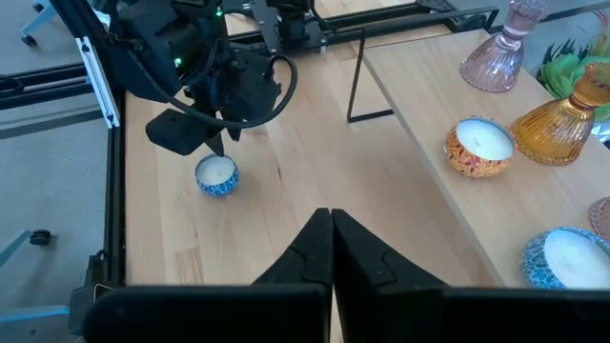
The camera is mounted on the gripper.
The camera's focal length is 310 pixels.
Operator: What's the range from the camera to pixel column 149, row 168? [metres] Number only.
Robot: 0.494
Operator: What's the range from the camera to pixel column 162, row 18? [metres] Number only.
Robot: 0.259
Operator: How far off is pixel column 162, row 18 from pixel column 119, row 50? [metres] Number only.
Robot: 0.045
